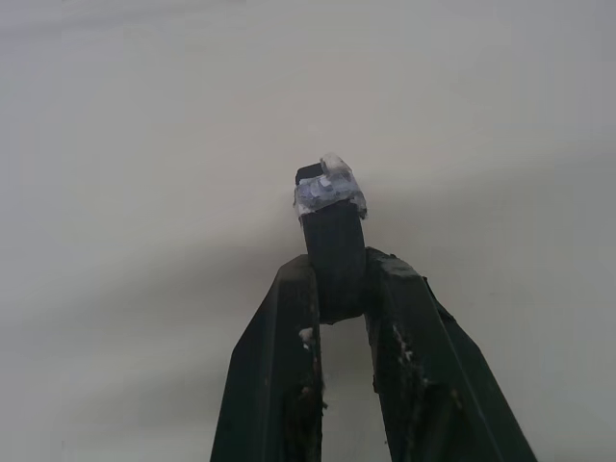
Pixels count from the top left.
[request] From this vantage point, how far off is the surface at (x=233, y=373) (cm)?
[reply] 6.3
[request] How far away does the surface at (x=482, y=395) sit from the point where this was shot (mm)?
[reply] 58
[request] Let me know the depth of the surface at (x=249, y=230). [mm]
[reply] 127
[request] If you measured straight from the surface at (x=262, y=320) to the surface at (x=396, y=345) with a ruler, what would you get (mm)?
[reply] 24
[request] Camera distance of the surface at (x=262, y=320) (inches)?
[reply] 2.8
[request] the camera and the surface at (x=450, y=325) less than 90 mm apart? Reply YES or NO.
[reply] YES
